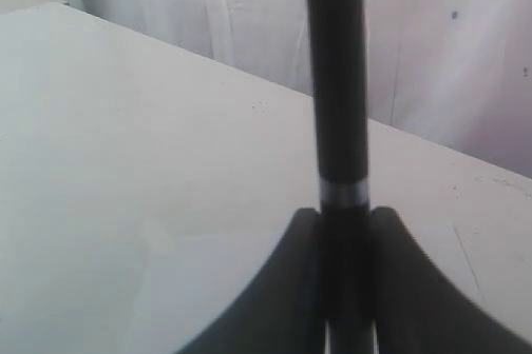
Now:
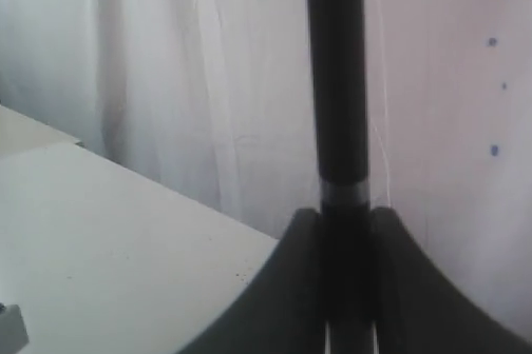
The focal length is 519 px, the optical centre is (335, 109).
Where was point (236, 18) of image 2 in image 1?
out of view
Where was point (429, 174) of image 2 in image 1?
[402, 33]
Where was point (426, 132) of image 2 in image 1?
[403, 1]
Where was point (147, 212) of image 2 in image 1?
[161, 64]
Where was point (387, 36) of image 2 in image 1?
out of view
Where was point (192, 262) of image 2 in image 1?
[216, 101]
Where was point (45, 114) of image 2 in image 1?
out of view
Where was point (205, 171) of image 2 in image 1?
[197, 30]
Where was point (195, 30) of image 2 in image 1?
out of view
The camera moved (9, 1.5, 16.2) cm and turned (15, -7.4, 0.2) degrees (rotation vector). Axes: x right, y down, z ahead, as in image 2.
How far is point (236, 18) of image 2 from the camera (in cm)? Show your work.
In image 1: out of view, so can't triangulate
Estimated depth ~ 75.9 cm
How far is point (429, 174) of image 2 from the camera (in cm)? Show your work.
In image 1: (402, 33)
Lens distortion: small
With the camera's turn undone = (402, 33) rotated by (-15, 7.4, -0.2) degrees = (472, 169)
Disparity in x = 472 - 429 = 43 px
Pixels from centre = 472 - 335 = 137 px
Depth = (focal length * move right - pixels from centre * move ahead) / disparity = (519 * 9 - 137 * 16.2) / 43 = (4671 - 2219.4) / 43 = 2451.6 / 43 = 57.0 cm
